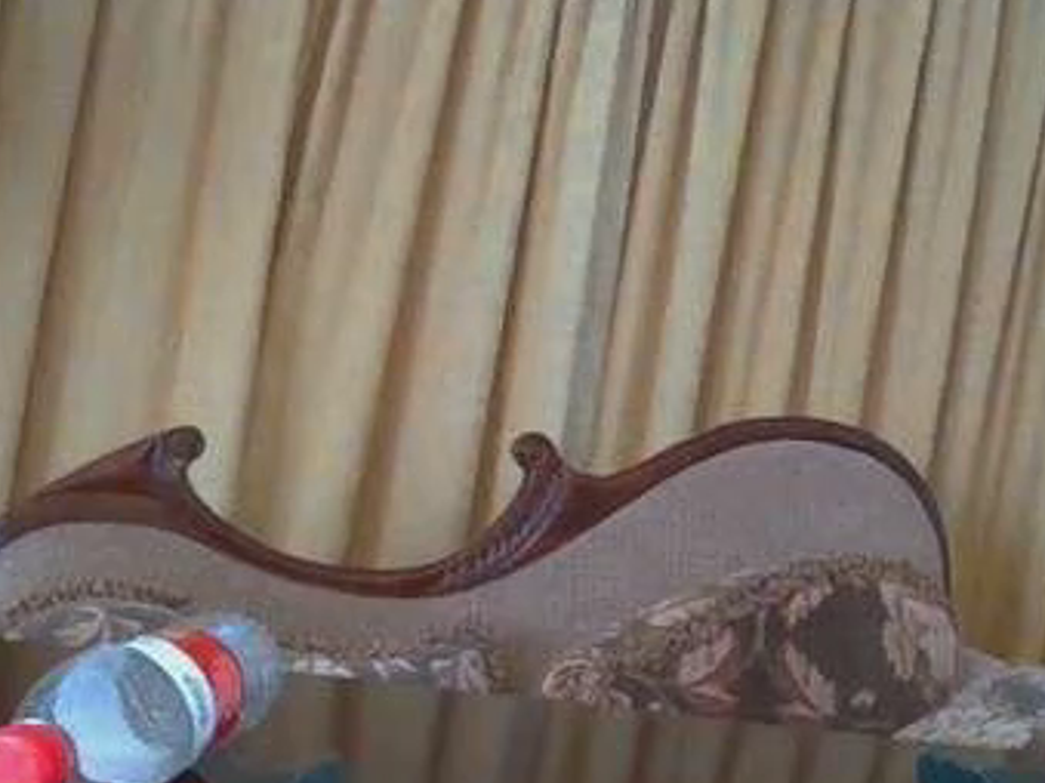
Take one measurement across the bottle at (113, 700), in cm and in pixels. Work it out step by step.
Real size ≈ 6.7 cm
Endpoints: (83, 650), (163, 782)
Size in the image = √((163 - 83)² + (782 - 650)²) = 154 px
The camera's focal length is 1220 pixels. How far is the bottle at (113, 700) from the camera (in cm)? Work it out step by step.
Distance = focal length · real size / size in the image = 1220 · 6.7 / 154 = 53.1 cm
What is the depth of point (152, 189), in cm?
233.5
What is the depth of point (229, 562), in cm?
187.6
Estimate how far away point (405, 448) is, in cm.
250.5
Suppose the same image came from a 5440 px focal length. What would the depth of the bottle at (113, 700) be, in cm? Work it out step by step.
Distance = focal length · real size / size in the image = 5440 · 6.7 / 154 = 236.7 cm
